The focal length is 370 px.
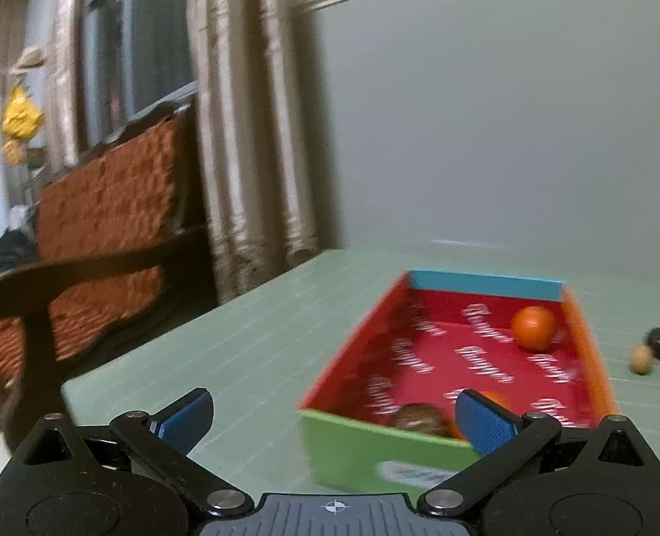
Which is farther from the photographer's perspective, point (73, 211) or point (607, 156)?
point (73, 211)

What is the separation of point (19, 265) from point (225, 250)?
1.430 meters

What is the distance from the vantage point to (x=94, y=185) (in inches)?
42.56

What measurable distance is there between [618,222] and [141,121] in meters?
1.185

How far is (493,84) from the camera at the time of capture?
52.8 cm

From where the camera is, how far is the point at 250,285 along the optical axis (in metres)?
0.720

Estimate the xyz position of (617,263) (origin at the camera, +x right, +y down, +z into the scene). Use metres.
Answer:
(0.473, -0.020, 0.480)

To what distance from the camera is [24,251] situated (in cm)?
143.5

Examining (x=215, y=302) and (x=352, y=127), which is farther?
(x=215, y=302)

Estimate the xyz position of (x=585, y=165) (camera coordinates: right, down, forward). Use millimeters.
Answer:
(406, -176, 477)

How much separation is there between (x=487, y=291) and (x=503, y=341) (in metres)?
0.052

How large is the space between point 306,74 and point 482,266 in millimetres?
528

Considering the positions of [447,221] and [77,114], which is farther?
[77,114]

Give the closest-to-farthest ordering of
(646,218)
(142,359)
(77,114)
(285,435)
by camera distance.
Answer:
1. (285,435)
2. (142,359)
3. (646,218)
4. (77,114)

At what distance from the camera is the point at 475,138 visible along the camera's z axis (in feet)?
1.886

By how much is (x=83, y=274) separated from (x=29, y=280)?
4.20 inches

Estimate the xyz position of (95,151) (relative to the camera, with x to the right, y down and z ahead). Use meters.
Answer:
(-0.893, -0.467, 1.170)

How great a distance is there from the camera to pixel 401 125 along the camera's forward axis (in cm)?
64.4

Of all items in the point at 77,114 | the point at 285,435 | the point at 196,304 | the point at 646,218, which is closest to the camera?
the point at 285,435

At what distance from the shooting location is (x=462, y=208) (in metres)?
0.623

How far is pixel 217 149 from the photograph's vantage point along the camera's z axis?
0.679 m

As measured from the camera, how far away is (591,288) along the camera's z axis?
1.419 ft

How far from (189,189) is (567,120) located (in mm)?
769
